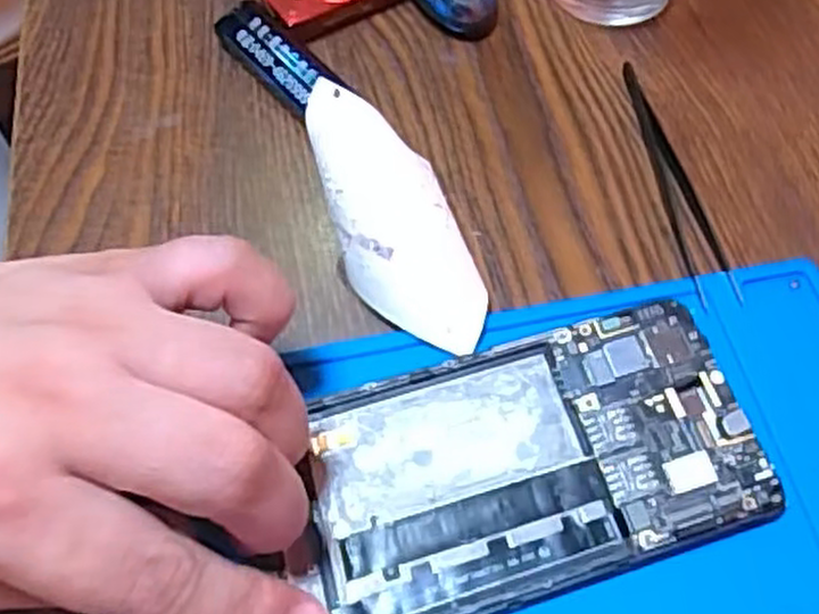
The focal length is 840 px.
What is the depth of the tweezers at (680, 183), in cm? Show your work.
Edge pixels: (625, 63), (741, 299)
Real size parallel to the image plane ≈ 10.1 cm
Apparent size = √((741 - 625)² + (299 - 63)²) = 263 px
Depth = focal length · real size / apparent size = 840 · 10.1 / 263 = 32.3 cm
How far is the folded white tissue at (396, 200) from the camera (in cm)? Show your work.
Edge pixels: (326, 79), (449, 354)
Real size parallel to the image plane ≈ 10.0 cm
Apparent size = √((449 - 326)² + (354 - 79)²) = 301 px
Depth = focal length · real size / apparent size = 840 · 10.0 / 301 = 27.9 cm
